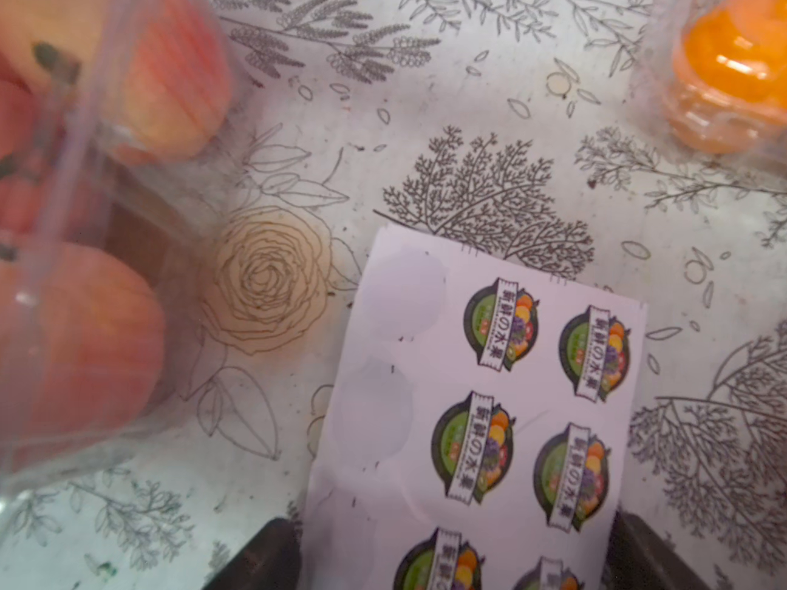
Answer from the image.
In the wrist cam, what up/down offset separates the end effector's pointing axis from the sticker sheet at (465, 479), in mm? Answer: 8 up
How far should I advance the hand so its fingertips are level with the sticker sheet at (465, 479), in mm? Number only. Answer: 11
How far across, left or right, is the sticker sheet at (465, 479) from the jaws, in mm? Answer: 3 to the right
